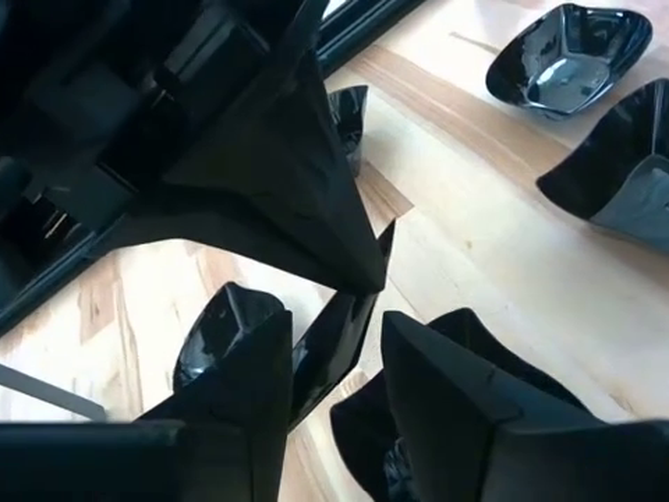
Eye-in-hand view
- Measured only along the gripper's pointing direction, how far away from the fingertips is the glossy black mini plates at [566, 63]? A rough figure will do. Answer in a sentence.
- The approach-axis offset between the TCP and the glossy black mini plates at [566, 63] is 0.21 metres.
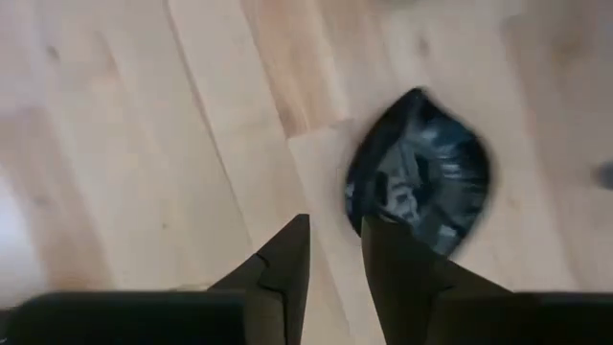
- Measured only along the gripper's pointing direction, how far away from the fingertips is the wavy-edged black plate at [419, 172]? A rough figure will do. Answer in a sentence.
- The approach-axis offset between the TCP and the wavy-edged black plate at [419, 172] is 0.07 metres.
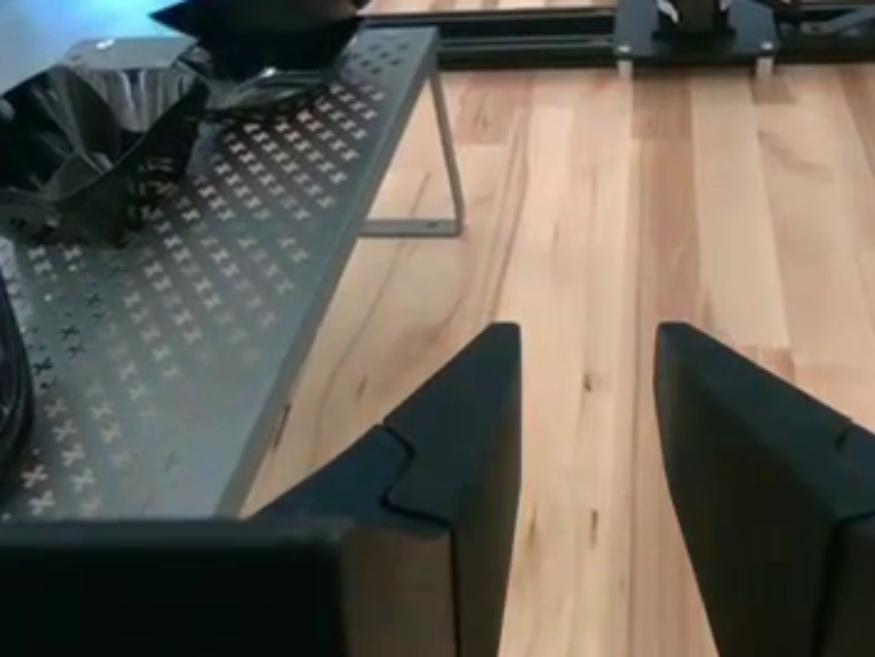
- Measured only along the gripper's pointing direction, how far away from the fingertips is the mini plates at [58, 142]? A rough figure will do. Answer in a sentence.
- The approach-axis offset between the TCP and the mini plates at [58, 142] is 0.24 metres.
